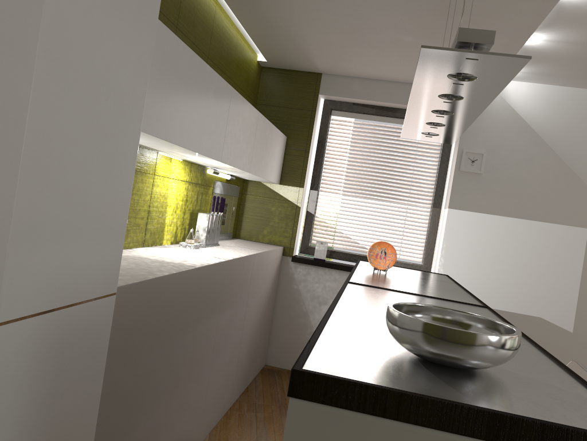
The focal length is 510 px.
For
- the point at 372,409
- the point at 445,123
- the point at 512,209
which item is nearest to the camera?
the point at 372,409

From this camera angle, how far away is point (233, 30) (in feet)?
12.3

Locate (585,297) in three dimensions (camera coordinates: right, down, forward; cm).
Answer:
(233, 62, 406)

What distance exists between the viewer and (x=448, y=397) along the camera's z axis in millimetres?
951

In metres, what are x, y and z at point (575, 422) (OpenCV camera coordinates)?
(0.51, 0.37, 0.92)

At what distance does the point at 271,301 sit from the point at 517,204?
7.23ft

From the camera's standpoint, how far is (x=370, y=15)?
310 cm

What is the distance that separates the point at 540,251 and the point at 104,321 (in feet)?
11.8

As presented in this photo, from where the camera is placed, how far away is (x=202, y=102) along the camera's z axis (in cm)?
249

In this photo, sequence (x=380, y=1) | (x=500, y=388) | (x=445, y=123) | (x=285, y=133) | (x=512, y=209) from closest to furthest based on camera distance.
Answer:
(x=500, y=388), (x=445, y=123), (x=380, y=1), (x=512, y=209), (x=285, y=133)

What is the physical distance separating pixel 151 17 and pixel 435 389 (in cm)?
137

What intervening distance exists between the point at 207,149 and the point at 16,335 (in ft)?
5.24

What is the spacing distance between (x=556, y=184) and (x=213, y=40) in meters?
2.90

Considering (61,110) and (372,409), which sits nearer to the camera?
(372,409)

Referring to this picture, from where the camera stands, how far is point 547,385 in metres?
1.14

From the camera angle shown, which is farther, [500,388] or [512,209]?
[512,209]

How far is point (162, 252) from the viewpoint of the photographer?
276 centimetres

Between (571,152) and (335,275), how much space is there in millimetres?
2180

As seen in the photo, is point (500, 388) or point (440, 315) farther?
point (440, 315)

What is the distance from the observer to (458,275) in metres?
4.23

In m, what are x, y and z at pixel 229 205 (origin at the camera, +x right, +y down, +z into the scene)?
(-0.54, -0.13, 4.28)

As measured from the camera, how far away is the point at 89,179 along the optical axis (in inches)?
56.0

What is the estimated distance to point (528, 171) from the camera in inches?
163
